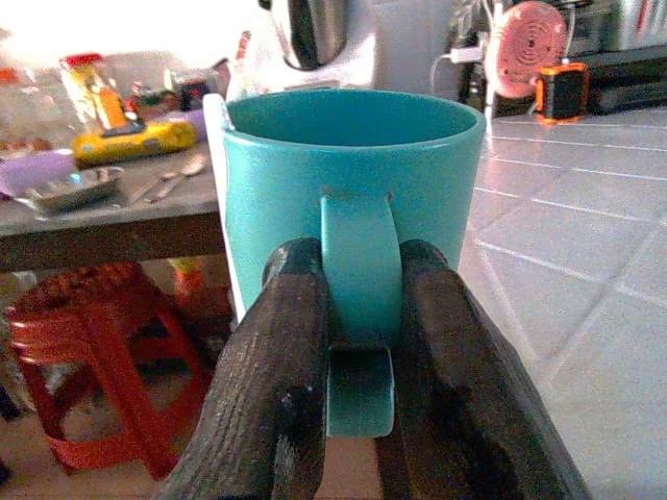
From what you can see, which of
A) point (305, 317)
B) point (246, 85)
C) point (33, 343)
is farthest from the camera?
point (246, 85)

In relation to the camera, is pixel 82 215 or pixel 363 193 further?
pixel 82 215

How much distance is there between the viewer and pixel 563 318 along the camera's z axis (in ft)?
0.721

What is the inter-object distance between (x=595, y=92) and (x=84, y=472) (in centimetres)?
141.7

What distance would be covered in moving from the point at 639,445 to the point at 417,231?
0.123 metres

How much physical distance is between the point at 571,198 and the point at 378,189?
0.341m

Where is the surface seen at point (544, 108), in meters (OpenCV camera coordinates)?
(0.344, -0.221, 0.676)

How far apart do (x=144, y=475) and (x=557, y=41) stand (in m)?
1.291

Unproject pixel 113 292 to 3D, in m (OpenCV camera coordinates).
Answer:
(-0.483, 0.104, 0.919)

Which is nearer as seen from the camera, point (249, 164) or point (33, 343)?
point (249, 164)

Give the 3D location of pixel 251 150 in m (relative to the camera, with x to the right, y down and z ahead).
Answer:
(-0.019, -0.022, 0.096)

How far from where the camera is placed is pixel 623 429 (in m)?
0.155

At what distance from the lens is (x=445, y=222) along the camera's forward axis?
114 mm

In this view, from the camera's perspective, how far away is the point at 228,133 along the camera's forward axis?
10.3 centimetres

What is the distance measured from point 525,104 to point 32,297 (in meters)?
1.098

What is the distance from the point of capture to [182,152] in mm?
903

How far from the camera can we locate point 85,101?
3.638ft

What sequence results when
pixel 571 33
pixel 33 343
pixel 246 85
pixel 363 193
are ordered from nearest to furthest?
pixel 363 193
pixel 571 33
pixel 33 343
pixel 246 85

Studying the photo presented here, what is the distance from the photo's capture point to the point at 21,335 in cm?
87.7

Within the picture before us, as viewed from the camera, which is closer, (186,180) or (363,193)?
(363,193)

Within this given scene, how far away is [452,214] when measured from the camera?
115mm

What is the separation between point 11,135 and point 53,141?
138 mm

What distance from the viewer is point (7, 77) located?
1.146 m
